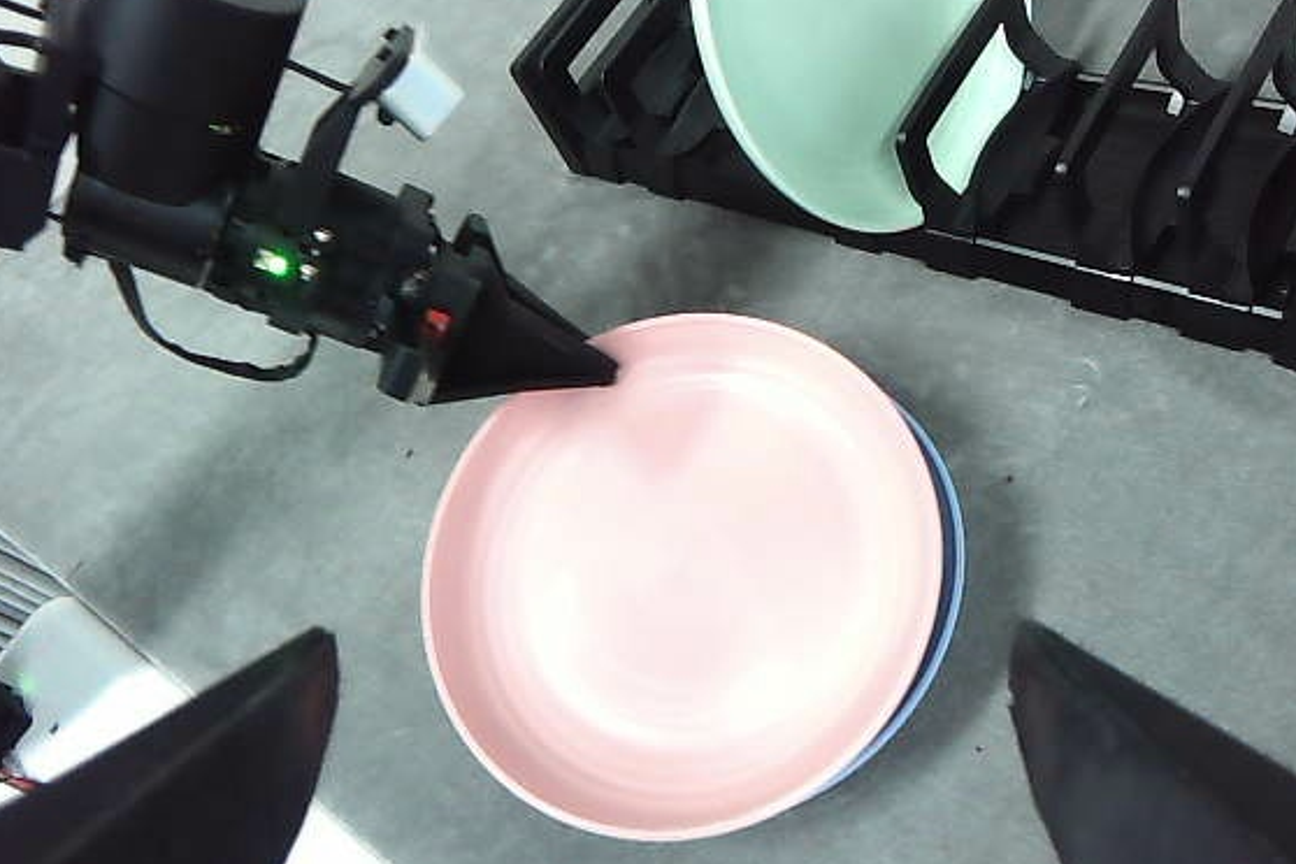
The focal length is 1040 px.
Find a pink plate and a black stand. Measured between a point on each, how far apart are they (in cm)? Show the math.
Pink plate: pixel (684, 572), depth ~ 43.8 cm
Black stand: pixel (1204, 207), depth ~ 38.8 cm
Offset in the image plane ~ 23.9 cm
Depth offset = 43.8 - 38.8 = 5.0 cm
Total distance = sqrt(offset in the image plane**2 + depth offset**2) = sqrt(23.9**2 + 5.0**2) = 24.4 cm
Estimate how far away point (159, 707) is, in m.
0.517
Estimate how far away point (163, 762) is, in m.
0.090
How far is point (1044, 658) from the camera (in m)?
0.112
